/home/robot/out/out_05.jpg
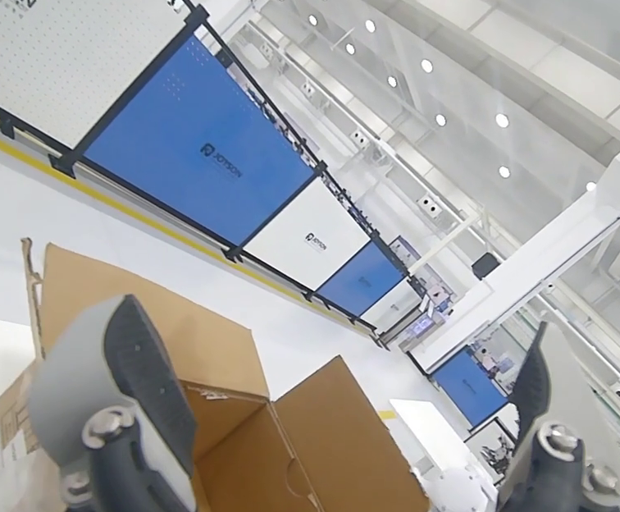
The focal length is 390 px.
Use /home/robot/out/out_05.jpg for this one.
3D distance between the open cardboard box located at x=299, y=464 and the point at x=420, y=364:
6.16 meters
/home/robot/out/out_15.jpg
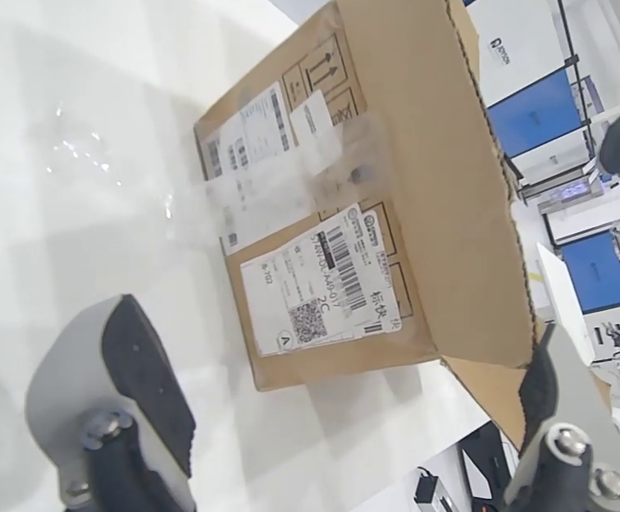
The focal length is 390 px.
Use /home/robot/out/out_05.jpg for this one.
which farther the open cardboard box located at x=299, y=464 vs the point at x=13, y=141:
The point at x=13, y=141
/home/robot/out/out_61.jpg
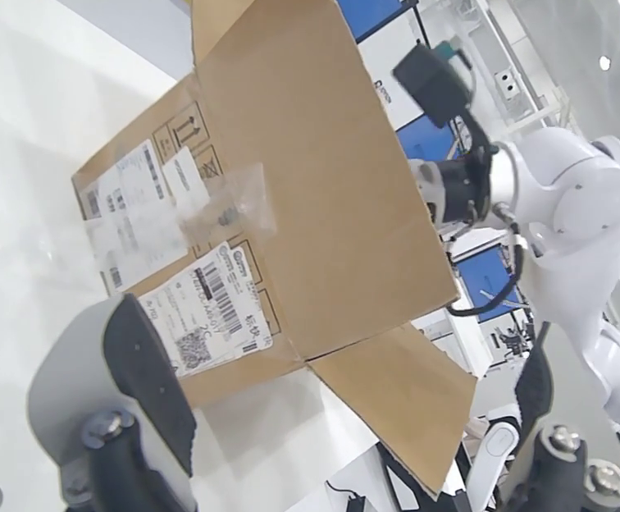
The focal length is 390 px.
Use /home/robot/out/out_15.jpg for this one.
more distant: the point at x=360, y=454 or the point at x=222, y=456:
The point at x=360, y=454
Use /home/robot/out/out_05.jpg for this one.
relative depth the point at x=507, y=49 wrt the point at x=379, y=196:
-2.00 meters
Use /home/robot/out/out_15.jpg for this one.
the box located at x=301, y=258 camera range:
0.28 meters
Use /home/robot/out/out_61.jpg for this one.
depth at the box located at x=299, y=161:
0.27 meters
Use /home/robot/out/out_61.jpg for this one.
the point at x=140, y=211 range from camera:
0.33 meters
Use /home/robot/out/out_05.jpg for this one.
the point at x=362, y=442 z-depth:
0.47 meters
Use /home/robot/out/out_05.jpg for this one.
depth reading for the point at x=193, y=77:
2.38 meters
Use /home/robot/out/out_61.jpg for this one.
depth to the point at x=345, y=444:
0.56 meters
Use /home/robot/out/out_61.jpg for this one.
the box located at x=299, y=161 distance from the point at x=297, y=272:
0.07 meters
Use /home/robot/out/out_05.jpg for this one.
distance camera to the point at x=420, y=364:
6.17 meters
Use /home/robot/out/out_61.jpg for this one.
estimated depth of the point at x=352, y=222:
0.24 meters
